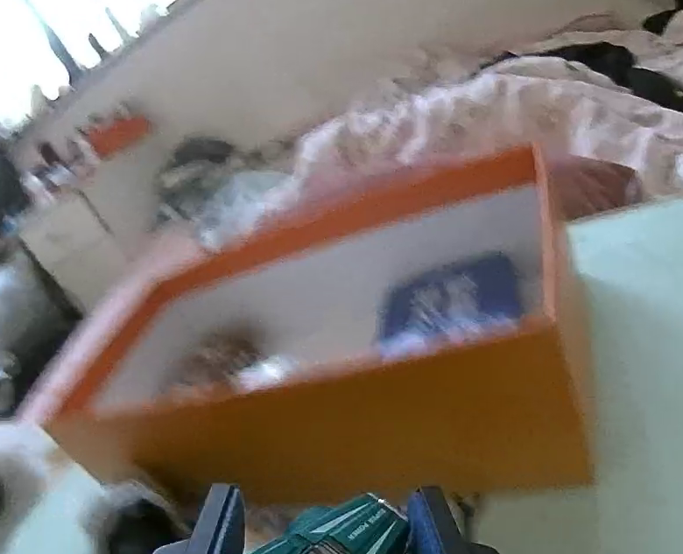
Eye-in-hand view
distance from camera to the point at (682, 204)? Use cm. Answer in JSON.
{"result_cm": 24}
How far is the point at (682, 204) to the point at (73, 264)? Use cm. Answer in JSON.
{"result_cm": 161}
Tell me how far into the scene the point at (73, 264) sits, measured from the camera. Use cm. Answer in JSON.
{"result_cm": 151}
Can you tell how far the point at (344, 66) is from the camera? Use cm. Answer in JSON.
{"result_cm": 137}
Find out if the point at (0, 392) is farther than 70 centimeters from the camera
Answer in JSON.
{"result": true}
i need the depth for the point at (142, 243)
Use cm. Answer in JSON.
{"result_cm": 149}
